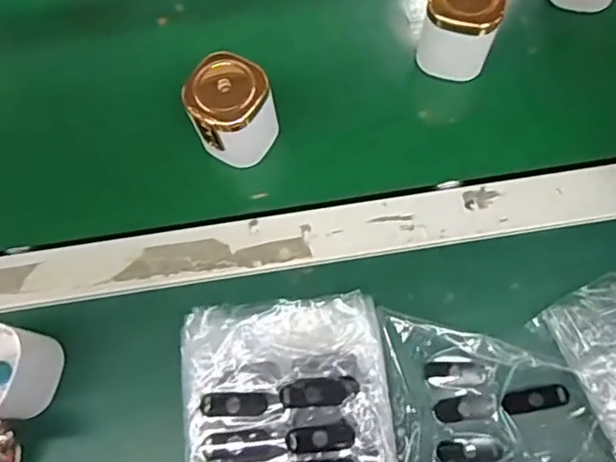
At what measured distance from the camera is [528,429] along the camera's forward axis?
386mm

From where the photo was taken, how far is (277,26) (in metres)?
0.645

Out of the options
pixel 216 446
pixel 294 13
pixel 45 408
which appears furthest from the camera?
pixel 294 13

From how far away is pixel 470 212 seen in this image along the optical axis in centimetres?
43.2

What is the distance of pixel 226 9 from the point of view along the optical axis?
0.628 metres

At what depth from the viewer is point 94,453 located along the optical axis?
0.447m

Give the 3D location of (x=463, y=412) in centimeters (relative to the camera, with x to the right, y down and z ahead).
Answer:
(10.1, 11.7, 39.4)

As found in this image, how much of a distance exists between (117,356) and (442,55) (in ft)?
1.203

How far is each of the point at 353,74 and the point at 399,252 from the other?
31.5cm

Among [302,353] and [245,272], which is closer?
[302,353]

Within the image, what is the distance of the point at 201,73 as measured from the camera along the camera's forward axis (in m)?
0.398

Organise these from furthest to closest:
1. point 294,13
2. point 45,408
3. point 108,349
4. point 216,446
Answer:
point 294,13 → point 108,349 → point 45,408 → point 216,446

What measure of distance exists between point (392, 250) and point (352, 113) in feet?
0.987

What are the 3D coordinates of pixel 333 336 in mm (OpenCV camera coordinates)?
(17, 67, 389)

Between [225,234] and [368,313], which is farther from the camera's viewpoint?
[225,234]

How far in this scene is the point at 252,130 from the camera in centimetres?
45.2

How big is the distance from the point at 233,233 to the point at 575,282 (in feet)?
0.808

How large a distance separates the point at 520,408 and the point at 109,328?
327mm

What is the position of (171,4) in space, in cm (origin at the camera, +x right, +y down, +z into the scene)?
(-14.3, -24.0, 60.3)

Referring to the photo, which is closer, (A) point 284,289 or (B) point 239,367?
(B) point 239,367

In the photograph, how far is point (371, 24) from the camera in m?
0.650

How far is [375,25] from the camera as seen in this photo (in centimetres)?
65.0

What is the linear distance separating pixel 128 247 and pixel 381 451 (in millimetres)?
225
